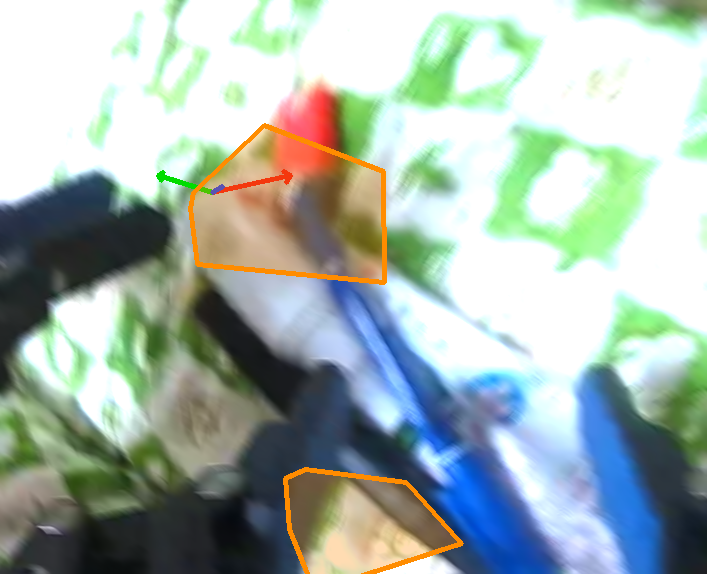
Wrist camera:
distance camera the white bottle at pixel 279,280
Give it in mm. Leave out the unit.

166

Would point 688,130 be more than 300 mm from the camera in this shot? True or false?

False.

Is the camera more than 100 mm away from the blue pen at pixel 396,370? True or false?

True.

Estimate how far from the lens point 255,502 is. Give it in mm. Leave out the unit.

79

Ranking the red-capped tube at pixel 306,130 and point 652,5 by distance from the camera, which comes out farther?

red-capped tube at pixel 306,130

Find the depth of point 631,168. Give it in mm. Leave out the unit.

136

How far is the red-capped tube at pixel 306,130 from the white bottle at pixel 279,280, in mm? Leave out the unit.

54

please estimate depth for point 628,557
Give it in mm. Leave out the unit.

72

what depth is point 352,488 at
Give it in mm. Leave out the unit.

165

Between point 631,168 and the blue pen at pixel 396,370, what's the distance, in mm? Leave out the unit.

86

